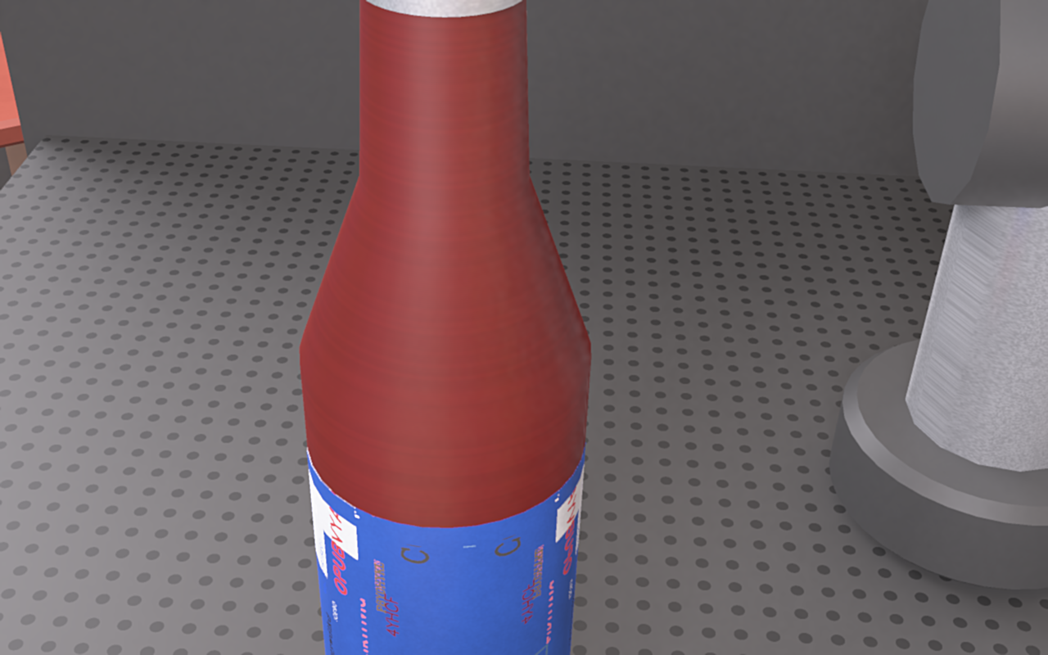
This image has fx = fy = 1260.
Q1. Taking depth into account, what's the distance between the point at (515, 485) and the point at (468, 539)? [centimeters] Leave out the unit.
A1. 1.5

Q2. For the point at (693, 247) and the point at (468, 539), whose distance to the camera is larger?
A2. point at (693, 247)

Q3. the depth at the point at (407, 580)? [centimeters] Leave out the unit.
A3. 25.8

